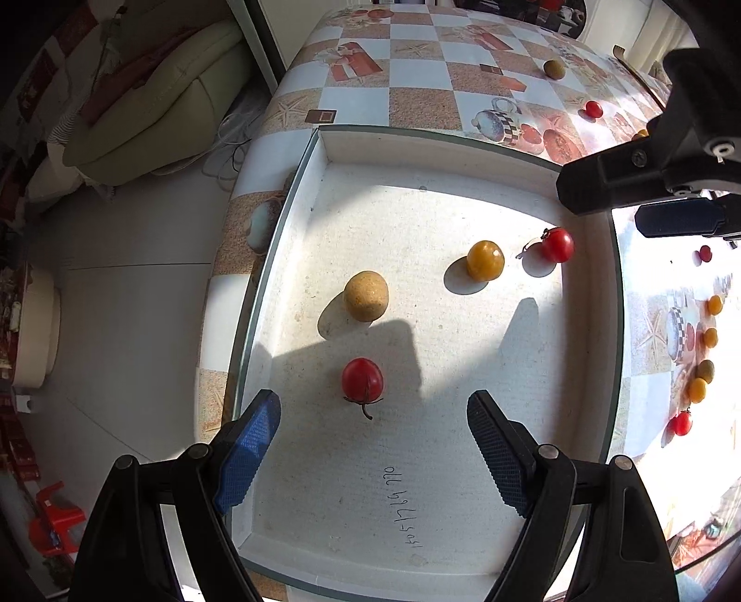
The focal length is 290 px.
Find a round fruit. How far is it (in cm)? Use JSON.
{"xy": [366, 297], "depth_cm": 14.4}
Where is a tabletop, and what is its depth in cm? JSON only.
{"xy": [417, 97], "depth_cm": 20.4}
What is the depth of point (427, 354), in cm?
15.9
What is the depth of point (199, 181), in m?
0.90
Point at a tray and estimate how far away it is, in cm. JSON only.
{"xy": [598, 297], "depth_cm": 14.8}
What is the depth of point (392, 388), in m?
0.16
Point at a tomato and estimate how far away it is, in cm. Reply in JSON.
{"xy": [362, 379], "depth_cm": 14.1}
